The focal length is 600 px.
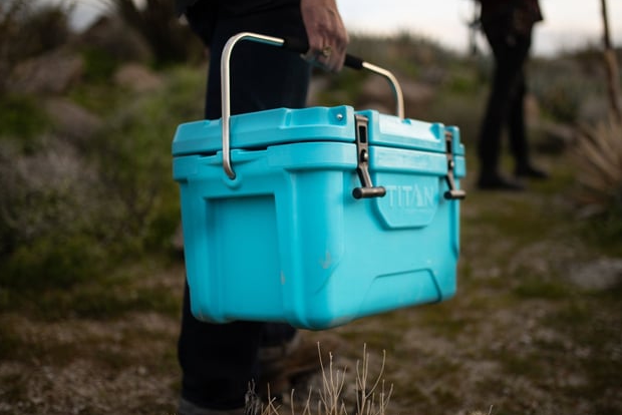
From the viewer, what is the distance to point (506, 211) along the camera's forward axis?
4250mm

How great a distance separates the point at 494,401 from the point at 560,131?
18.5ft

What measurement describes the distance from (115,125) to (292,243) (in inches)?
162

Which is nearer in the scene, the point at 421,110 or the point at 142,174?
the point at 142,174

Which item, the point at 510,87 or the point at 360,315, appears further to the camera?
the point at 510,87

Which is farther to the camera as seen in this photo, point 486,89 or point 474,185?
point 486,89

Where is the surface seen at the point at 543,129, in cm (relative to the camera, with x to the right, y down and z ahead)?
(275, -92, 703)

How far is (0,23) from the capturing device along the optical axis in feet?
15.5

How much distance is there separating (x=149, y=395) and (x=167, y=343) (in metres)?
0.43

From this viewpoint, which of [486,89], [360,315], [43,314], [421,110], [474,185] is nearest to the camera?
[360,315]

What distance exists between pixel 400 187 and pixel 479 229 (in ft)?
8.49

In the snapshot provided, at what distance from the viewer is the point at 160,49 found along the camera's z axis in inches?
307

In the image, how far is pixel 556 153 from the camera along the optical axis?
6.89 metres

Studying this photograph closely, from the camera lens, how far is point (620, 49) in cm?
1338

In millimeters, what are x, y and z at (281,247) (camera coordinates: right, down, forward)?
(-65, 88, 1332)

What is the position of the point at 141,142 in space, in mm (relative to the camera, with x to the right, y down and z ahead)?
(-1330, -510, 4756)

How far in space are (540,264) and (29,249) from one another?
2.71m

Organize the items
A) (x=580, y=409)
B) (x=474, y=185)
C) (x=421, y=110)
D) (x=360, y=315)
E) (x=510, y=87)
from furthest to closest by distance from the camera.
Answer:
(x=421, y=110) > (x=474, y=185) > (x=510, y=87) > (x=580, y=409) > (x=360, y=315)

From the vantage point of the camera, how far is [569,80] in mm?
9475

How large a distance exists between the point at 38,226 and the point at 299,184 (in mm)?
2298

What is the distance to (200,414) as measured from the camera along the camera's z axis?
5.30 ft

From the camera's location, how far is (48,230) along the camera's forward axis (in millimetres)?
3198

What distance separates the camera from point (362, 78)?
26.7 ft
